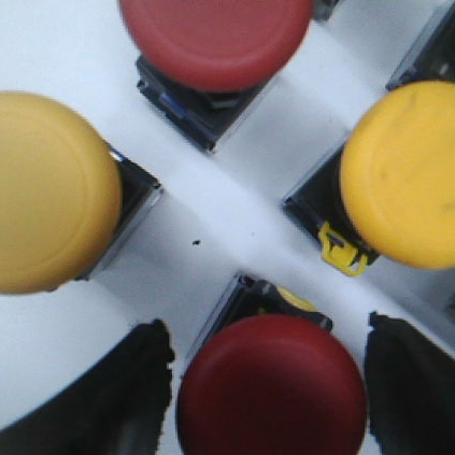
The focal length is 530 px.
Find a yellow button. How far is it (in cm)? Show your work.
Location: (23, 190)
Edge pixels: (21, 93), (21, 292)
Span in the image = 292 - 93 = 199 px
Real span ~ 3.7 cm
Distance from the camera = focal length * real span / span in the image = 530 * 3.7 / 199 = 9.9 cm
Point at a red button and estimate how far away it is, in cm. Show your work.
Location: (214, 45)
Edge pixels: (137, 46), (298, 46)
Span in the image = 298 - 137 = 161 px
Real span ~ 3.2 cm
Distance from the camera = focal length * real span / span in the image = 530 * 3.2 / 161 = 10.5 cm
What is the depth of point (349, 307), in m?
0.183
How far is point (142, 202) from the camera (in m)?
0.146
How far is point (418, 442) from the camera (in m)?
0.089
